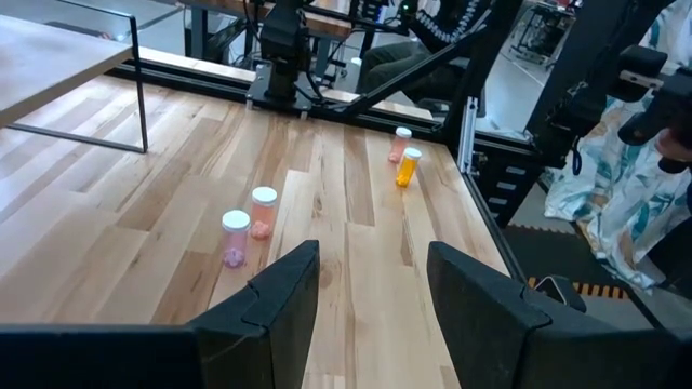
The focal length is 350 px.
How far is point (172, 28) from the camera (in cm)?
353.0
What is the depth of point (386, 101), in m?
0.837
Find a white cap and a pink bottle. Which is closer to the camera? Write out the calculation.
White cap: at (236, 219), depth ≈ 34.3 cm
Pink bottle: at (404, 136), depth ≈ 61.4 cm
Depths: 34.3 < 61.4
Closer: white cap
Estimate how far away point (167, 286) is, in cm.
33.7
